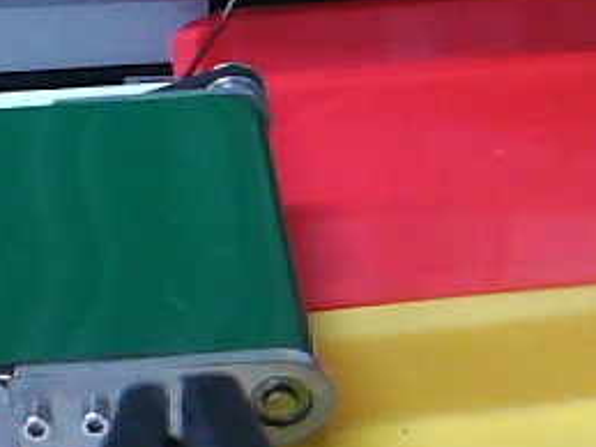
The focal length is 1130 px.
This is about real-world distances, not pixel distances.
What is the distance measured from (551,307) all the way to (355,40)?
0.245m

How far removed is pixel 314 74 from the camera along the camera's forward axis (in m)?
0.580

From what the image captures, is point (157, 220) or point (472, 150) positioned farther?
point (472, 150)

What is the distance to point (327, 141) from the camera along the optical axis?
526mm

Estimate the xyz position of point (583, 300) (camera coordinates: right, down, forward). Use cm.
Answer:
(8.9, 2.4, 37.4)

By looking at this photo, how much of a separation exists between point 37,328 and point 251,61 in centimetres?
30.5

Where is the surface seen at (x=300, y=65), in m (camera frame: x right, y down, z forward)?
(0.001, -0.081, 0.581)

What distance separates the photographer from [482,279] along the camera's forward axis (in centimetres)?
43.7

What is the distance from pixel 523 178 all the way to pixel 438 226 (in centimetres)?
5.4

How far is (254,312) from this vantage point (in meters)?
0.305

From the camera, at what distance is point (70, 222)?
0.343 m

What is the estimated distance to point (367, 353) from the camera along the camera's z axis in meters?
0.362

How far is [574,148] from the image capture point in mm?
521

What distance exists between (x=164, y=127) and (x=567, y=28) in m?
0.276

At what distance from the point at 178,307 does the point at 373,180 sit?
8.06 inches

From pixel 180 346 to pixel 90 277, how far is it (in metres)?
0.042

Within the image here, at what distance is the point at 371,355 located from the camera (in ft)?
1.190

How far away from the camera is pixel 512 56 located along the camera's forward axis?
0.593 m

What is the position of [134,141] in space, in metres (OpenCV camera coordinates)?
(-0.056, -0.028, 0.384)
